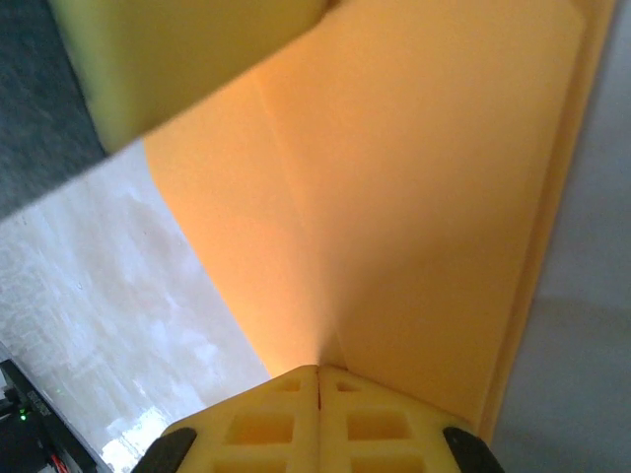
Input: How far would I have to move to get from the spot at pixel (x=205, y=386) to the spot at pixel (x=229, y=208) in a straight line? In cm, please. Digits only.
Output: 7.5
Input: distance camera the paper at pixel (x=394, y=196)
In cm, please. Digits only.
Output: 6.6
Input: Which of these is closer to the viewer: the spot at pixel (x=290, y=155) or the spot at pixel (x=110, y=55)?
Output: spot at pixel (x=110, y=55)
Input: What's the camera depth reading for the spot at pixel (x=600, y=112)? In cm, please. Digits only.
Output: 4.5
Input: Of the spot at pixel (x=205, y=386) and the spot at pixel (x=433, y=157), is the latter farther from the camera?
Output: no
Input: Which one's nearer, the spot at pixel (x=355, y=190) or the spot at pixel (x=229, y=208)?
Output: spot at pixel (x=355, y=190)
